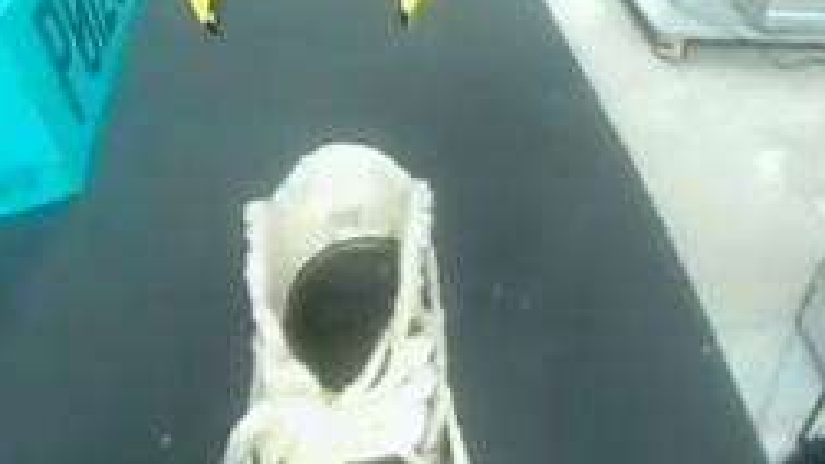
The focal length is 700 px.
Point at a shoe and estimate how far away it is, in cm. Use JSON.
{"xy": [343, 462], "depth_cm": 25.1}
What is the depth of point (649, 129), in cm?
158.2
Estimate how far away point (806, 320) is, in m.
1.034
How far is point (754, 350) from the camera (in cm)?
108.7
